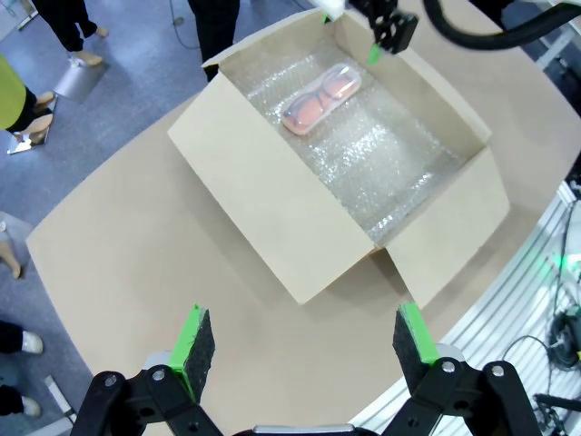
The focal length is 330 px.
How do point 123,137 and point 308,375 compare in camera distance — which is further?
point 123,137

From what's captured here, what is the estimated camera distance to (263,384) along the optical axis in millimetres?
450

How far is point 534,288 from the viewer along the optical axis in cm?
64.0

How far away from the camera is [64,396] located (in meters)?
1.206

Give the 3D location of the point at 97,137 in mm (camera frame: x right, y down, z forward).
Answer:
(-1042, -461, 1526)

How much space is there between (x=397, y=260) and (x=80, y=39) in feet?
6.706

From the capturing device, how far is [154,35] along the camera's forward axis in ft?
5.577

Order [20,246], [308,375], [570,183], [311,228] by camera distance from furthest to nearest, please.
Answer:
[20,246] → [570,183] → [308,375] → [311,228]

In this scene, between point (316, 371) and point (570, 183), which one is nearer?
point (316, 371)

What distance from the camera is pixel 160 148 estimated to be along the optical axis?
0.530 metres

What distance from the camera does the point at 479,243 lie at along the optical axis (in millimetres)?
447

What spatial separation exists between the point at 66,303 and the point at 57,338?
1.226 m

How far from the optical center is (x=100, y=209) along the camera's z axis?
1.650 feet

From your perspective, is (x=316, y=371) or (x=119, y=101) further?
(x=119, y=101)

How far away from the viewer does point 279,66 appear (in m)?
0.545

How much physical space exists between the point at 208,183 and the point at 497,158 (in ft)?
1.749

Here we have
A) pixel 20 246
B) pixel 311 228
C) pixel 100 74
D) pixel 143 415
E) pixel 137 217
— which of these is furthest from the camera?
pixel 100 74

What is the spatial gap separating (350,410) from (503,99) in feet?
2.255

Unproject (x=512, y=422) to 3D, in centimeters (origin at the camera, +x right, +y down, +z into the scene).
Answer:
(5.8, 5.3, 6.1)

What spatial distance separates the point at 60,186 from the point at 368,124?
5.443ft

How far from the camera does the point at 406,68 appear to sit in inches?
19.26

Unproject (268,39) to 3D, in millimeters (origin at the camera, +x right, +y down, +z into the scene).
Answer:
(-37, -303, 485)

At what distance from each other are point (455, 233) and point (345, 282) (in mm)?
179
